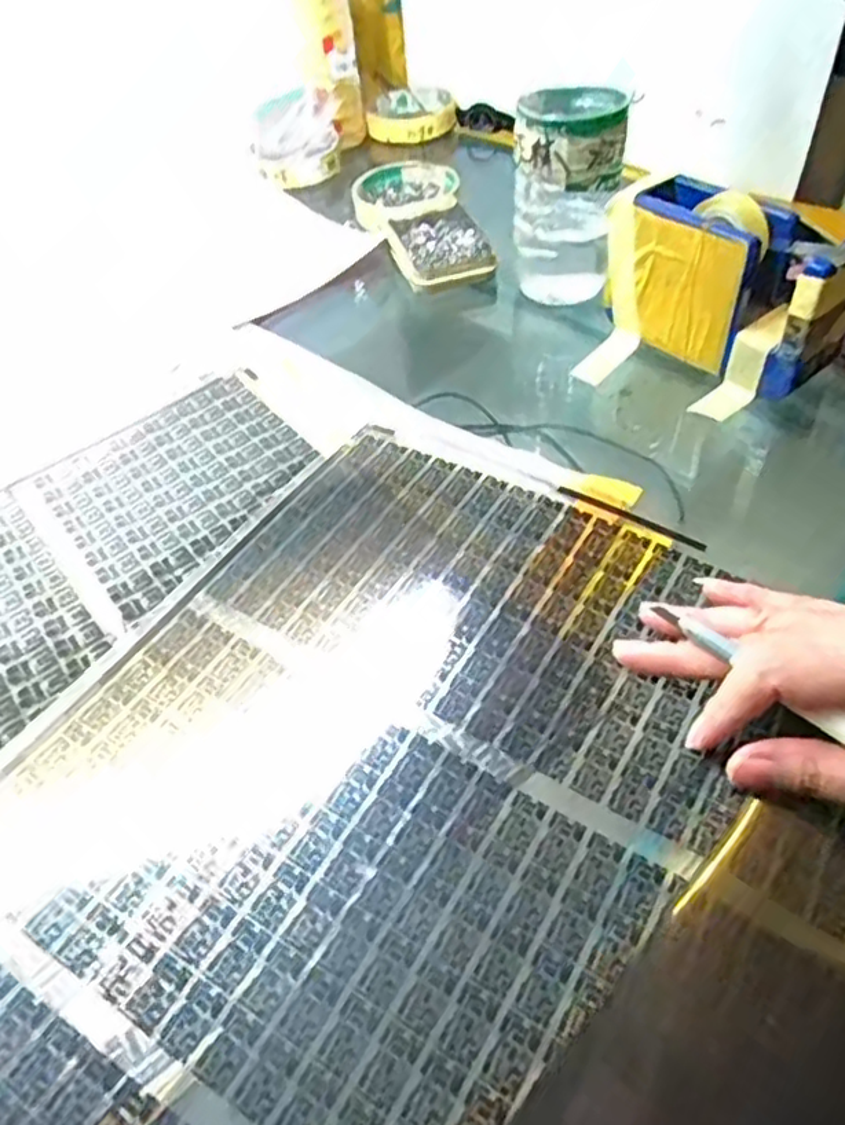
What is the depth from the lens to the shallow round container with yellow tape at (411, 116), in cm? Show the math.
Edge pixels: (365, 116), (456, 116)
True span across the view: about 8.7 cm
Span in the image = 456 - 365 = 91 px
Focal length: about 780 px
Depth = focal length * true span / span in the image = 780 * 8.7 / 91 = 74.6 cm
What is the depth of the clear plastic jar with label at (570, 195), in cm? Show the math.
Edge pixels: (572, 87), (568, 307)
True span across the view: about 13.9 cm
Span in the image = sqrt((572 - 568)^2 + (307 - 87)^2) = 220 px
Depth = focal length * true span / span in the image = 780 * 13.9 / 220 = 49.3 cm
